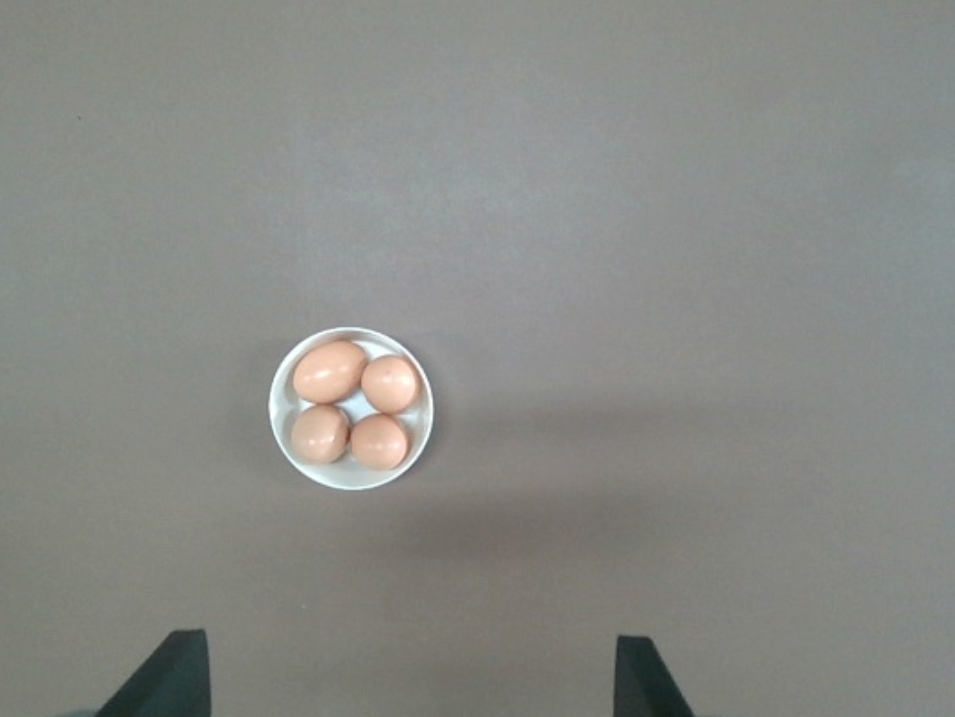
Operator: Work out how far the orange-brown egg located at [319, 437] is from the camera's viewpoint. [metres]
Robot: 0.500 m
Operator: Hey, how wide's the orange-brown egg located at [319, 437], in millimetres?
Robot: 40 mm
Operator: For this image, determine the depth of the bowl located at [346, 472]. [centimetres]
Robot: 51.3 cm
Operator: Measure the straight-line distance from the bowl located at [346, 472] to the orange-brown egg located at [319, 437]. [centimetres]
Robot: 3.5 cm
